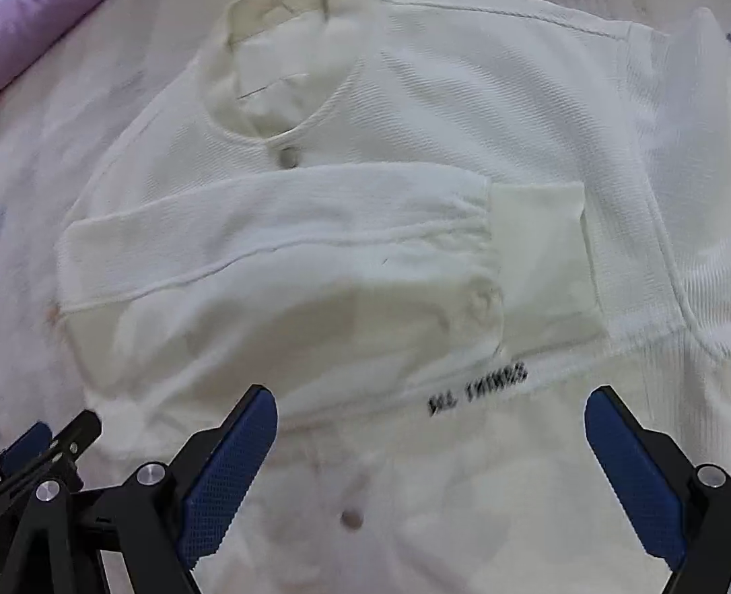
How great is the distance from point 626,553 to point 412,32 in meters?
0.418

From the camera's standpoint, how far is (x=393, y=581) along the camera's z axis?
0.269 m

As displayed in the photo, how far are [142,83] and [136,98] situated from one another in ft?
0.059

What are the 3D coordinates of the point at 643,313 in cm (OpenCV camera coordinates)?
(16.5, 1.1, 21.1)

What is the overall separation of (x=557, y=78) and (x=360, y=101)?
0.442ft

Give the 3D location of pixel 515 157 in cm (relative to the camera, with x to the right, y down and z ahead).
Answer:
(9.2, -8.8, 24.2)

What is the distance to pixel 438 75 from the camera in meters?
0.256

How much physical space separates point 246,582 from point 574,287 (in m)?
0.364

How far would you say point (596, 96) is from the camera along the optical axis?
0.728ft

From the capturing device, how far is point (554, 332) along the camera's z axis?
0.761 feet

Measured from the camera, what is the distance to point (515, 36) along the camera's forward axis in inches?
9.43

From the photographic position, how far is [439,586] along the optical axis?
0.839ft

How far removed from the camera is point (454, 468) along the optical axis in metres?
0.261

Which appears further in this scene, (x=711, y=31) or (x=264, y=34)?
(x=264, y=34)

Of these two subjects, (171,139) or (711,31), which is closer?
(711,31)

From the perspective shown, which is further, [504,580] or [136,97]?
[136,97]

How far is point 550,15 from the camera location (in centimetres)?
23.7

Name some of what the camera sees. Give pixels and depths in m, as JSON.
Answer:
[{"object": "white jacket", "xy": [428, 122], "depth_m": 0.257}]
